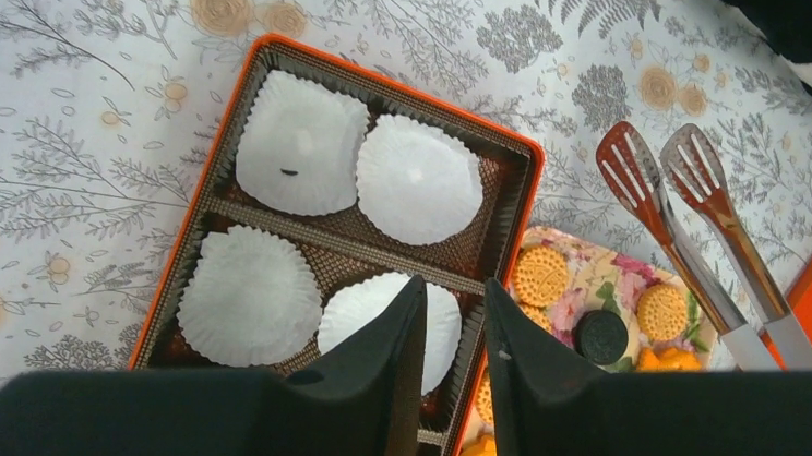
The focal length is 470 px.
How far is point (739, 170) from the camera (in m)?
0.45
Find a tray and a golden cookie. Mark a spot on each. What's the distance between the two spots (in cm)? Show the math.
Tray: pixel (463, 259), depth ~ 35.8 cm
Golden cookie: pixel (540, 275), depth ~ 36.9 cm
Difference across the image ~ 6.2 cm
Depth difference = 36.9 - 35.8 = 1.1 cm
Distance = sqrt(difference across the image**2 + depth difference**2) = sqrt(6.2**2 + 1.1**2) = 6.3 cm
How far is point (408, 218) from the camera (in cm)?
34.5
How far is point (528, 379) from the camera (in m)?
0.07
